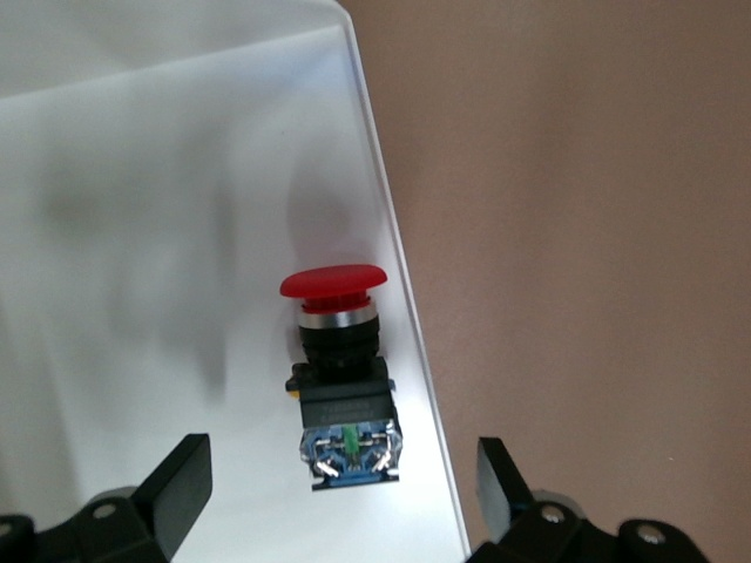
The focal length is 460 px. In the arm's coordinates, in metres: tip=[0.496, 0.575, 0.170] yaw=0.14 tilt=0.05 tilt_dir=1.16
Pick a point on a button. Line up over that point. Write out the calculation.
Button: pixel (340, 375)
Where the gripper would land: (348, 448)
Error right in the picture: about -0.002 m
Error up in the picture: about 0.027 m
Picture right, in the arm's axes = (cos(yaw), sin(yaw)) = (cos(0.14), sin(0.14)) = (0.990, 0.140)
Picture up, in the arm's axes = (-sin(yaw), cos(yaw)) = (-0.140, 0.990)
Move = error right * picture right + error up * picture up = -0.002 * (0.990, 0.140) + 0.027 * (-0.140, 0.990) = (-0.006, 0.026) m
New position = tip + move = (0.496, 0.575) + (-0.006, 0.026) = (0.490, 0.601) m
Distance to move = sqrt((-0.006)^2 + 0.026^2) = 0.027 m
Lined up before moving (within 0.02 m)? 0.027 >= 0.02, so no
